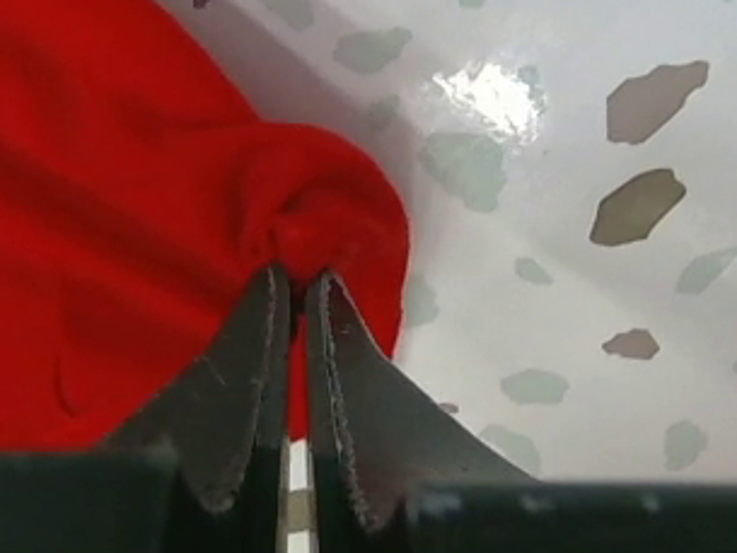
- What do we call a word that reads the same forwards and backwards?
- It is called a palindrome.
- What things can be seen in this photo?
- A red cloth, a dark two-fingered gripper and a speckled white surface are in view.
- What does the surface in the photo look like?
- It is a shiny white surface with scattered brown and pale grey-green patches, like terrazzo.
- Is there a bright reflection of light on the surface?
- Yes, a bright reflection shows near the top of the photo.
- If you measured straight from the cloth near (312,199) to point (728,281) with a ruler, what would you get?
- 87 mm
- Which is farther away in this picture, the cloth near (312,199) or point (595,240)?
- point (595,240)
